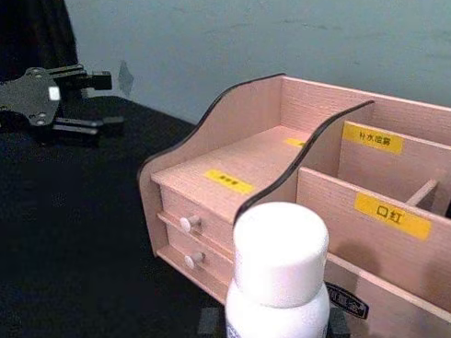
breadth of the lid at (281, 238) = 3 centimeters
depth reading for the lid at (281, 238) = 13 centimeters
